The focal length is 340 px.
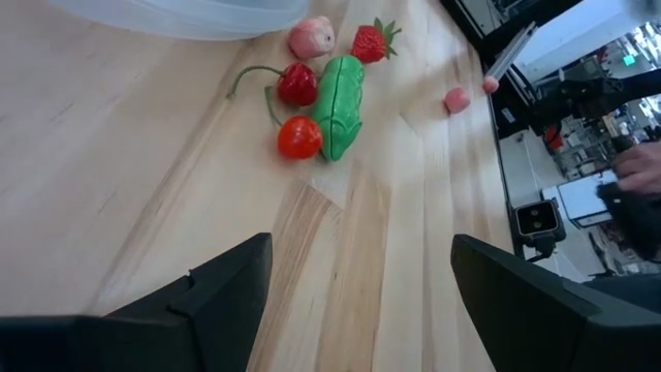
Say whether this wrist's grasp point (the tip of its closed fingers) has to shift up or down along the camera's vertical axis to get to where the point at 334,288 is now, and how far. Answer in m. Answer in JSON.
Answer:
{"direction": "down", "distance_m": 0.038}

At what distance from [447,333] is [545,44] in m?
3.216

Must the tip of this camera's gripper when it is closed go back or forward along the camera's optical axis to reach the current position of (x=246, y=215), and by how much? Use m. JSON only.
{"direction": "forward", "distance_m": 0.057}

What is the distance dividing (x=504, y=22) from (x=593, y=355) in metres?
0.706

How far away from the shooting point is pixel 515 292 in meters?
0.075

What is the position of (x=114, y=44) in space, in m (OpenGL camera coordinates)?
(-0.101, 0.065, -0.152)

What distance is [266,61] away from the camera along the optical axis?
22.2cm

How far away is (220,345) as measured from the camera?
0.224 feet

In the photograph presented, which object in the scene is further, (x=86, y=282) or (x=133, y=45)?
(x=133, y=45)

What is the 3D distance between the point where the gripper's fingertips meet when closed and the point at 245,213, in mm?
79

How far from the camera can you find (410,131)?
0.326 metres

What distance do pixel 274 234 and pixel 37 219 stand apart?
0.308ft

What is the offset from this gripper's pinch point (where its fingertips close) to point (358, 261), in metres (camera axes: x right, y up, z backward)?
(0.006, -0.027, -0.099)

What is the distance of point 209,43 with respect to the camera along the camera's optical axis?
0.193 metres

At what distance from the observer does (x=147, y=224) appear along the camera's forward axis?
0.133 meters

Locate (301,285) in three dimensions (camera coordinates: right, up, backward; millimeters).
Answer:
(-17, -51, -173)

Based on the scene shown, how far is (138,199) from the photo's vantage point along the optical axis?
135 millimetres

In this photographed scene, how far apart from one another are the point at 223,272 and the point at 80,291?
7.3cm

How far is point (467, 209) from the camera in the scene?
34.7 centimetres

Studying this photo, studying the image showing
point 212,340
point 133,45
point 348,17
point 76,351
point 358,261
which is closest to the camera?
point 76,351

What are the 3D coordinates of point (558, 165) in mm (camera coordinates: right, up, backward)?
(2053, 195, -3034)

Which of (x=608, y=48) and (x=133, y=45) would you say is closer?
(x=133, y=45)

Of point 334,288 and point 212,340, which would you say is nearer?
point 212,340

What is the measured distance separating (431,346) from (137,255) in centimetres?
19.2

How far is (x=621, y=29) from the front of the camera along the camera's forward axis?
2.469 meters

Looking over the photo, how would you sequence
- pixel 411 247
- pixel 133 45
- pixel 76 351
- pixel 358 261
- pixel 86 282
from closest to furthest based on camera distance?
1. pixel 76 351
2. pixel 86 282
3. pixel 133 45
4. pixel 358 261
5. pixel 411 247

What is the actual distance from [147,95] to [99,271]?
8.1cm
